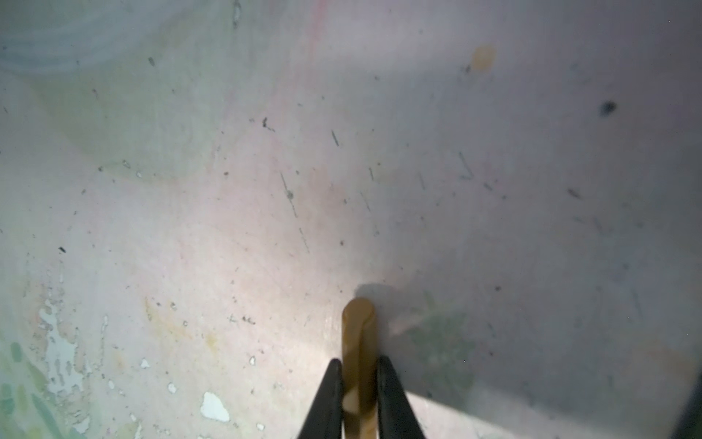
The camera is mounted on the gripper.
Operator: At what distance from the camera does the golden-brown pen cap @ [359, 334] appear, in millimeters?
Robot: 87 mm
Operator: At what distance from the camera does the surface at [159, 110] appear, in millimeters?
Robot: 108 mm
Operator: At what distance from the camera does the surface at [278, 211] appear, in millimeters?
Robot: 98 mm
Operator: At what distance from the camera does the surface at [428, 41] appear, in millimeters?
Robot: 71 mm
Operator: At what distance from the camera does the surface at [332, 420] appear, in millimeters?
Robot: 68 mm
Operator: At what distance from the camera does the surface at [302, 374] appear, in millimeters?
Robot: 110 mm
